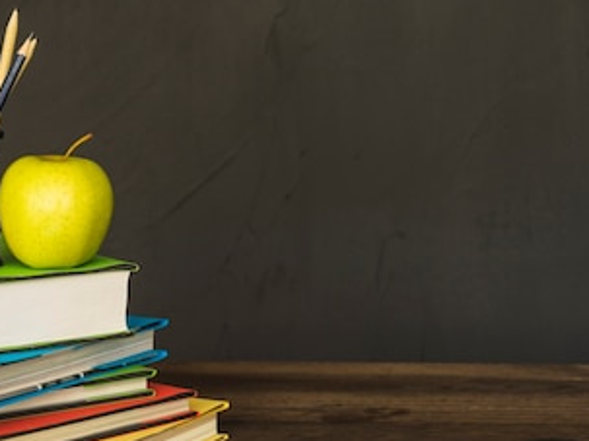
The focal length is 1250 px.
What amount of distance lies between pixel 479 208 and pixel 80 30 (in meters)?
0.79

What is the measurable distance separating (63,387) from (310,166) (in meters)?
1.29

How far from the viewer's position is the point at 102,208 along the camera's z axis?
3.48 ft

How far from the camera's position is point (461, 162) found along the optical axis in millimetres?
2233

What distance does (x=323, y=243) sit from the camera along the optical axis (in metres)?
2.27

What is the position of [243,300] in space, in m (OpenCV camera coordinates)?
(-0.09, 0.14, 2.29)

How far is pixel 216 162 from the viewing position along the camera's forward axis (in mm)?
2266

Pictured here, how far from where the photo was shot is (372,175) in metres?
2.25

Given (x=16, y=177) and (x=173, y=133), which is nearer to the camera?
(x=16, y=177)

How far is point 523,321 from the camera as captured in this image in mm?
2246

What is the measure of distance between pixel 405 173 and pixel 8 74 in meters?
1.25

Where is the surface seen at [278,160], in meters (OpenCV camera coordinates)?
(-0.03, -0.11, 2.25)

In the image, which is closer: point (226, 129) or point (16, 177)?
point (16, 177)

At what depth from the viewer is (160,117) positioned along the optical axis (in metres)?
2.26

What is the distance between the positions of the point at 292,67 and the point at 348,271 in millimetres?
381

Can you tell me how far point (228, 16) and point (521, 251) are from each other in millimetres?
674

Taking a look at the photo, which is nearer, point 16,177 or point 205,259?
point 16,177

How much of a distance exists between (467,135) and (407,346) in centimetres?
40

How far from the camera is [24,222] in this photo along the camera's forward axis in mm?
1039

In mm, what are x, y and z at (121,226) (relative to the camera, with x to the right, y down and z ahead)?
(-312, 10, 2282)

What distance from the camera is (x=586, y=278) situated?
7.32 ft
